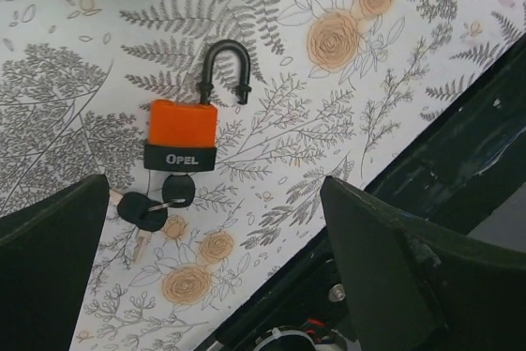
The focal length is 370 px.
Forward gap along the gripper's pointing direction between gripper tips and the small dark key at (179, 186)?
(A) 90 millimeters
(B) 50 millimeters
(B)
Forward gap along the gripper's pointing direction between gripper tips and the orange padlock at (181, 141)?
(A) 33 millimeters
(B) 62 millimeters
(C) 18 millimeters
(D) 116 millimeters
(B)
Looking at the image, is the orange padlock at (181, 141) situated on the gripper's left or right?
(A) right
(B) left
(B)
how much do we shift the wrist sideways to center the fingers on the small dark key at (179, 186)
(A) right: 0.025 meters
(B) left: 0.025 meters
(B)
